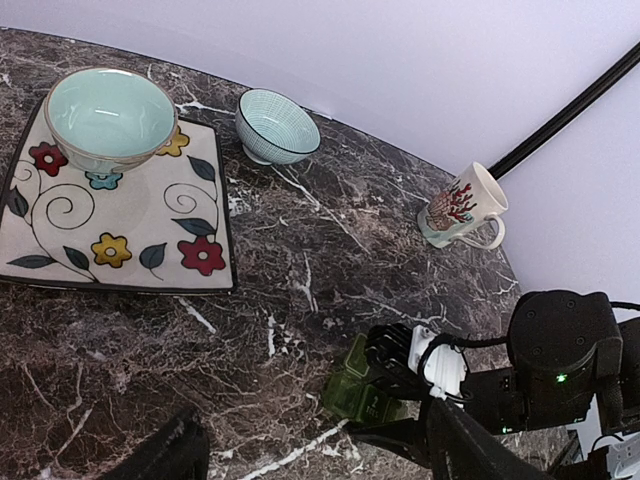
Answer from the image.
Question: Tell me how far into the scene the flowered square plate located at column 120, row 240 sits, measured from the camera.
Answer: In camera coordinates, the flowered square plate located at column 120, row 240 has a depth of 0.253 m.

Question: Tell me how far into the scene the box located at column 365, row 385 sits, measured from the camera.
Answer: In camera coordinates, the box located at column 365, row 385 has a depth of 0.302 m.

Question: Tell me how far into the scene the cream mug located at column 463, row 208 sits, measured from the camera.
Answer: In camera coordinates, the cream mug located at column 463, row 208 has a depth of 0.489 m.

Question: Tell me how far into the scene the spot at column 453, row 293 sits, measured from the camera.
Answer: In camera coordinates, the spot at column 453, row 293 has a depth of 0.516 m.

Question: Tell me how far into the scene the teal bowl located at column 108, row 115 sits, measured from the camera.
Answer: In camera coordinates, the teal bowl located at column 108, row 115 has a depth of 0.266 m.

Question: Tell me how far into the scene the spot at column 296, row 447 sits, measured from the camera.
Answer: In camera coordinates, the spot at column 296, row 447 has a depth of 0.254 m.

